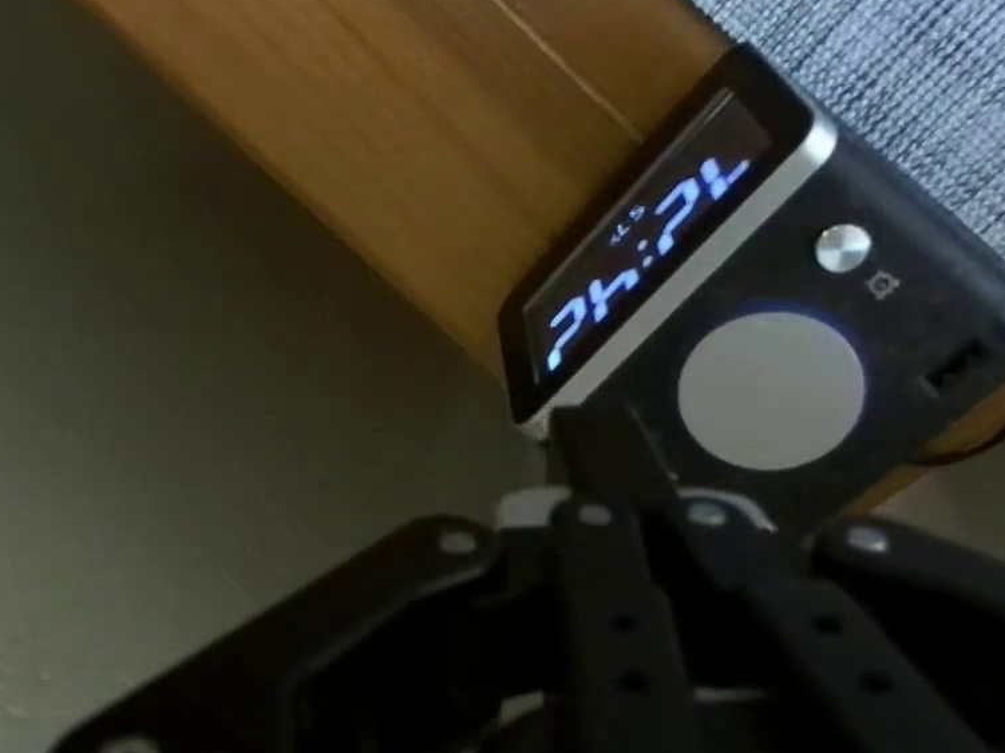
(1) Say the alarm clock is blown rightward. Does it drift toward the middle or the edge of the image?
Solution: The edge.
(2) If the aim is to nudge the blue-white display so it ends up further from the large round grey button at <768, 381>, should the gripper contact the blue-white display on its left or right side from the camera's perspective?
Solution: Right.
(3) If the blue-white display got shoved toward the alarm clock, would it move to the right from the camera's view?
Solution: Yes.
(4) Would the large round grey button at <768, 381> have to move leftward in the picture to reach its centre?
Solution: Yes.
